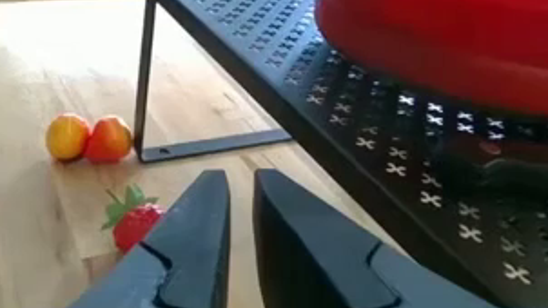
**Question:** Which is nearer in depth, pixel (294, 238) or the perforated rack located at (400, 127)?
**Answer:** Pixel (294, 238).

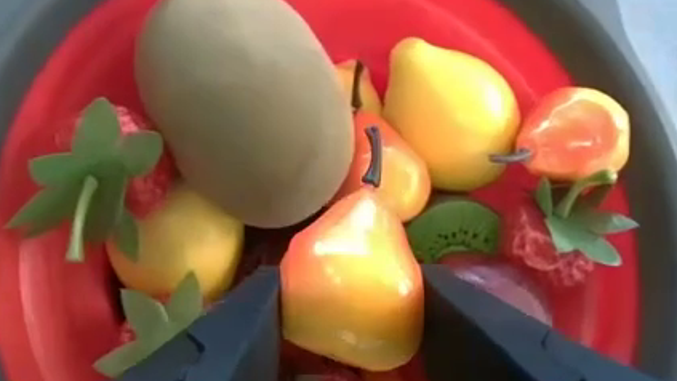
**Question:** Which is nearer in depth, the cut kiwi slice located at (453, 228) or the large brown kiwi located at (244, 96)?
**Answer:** The large brown kiwi.

